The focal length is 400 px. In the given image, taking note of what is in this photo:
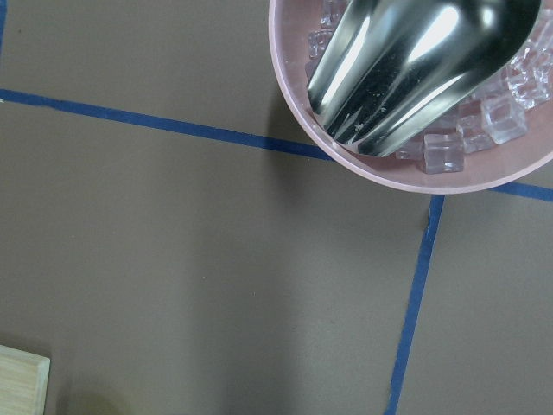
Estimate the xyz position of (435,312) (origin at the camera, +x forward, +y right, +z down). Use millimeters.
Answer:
(330, 131, 88)

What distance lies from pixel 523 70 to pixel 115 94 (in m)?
0.316

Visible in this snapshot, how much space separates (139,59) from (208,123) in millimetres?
82

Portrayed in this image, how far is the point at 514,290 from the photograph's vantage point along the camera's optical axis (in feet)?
1.059

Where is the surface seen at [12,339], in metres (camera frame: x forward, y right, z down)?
(0.371, -0.248, 0.124)

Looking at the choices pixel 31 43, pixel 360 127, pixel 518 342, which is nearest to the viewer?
pixel 360 127

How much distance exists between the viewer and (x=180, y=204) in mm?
348

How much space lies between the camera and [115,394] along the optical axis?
36.4 cm

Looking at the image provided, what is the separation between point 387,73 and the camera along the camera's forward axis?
0.831 ft

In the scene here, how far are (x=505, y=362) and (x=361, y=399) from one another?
0.400ft

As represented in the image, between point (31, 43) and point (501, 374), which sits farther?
point (31, 43)

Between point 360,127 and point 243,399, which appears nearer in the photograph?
point 360,127

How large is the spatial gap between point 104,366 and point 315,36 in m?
0.336

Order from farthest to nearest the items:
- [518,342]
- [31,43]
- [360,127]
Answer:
1. [31,43]
2. [518,342]
3. [360,127]

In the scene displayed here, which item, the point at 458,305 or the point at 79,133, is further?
the point at 79,133

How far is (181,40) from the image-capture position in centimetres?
34.0

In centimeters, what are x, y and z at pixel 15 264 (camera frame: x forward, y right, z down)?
(36.7, -24.2, 5.4)

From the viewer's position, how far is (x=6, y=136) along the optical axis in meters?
0.361

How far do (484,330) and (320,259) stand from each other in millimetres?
145

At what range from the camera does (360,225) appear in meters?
0.333

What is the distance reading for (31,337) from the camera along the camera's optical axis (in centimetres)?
36.9

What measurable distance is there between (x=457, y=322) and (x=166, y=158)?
28.1cm

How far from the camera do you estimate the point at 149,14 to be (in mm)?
341
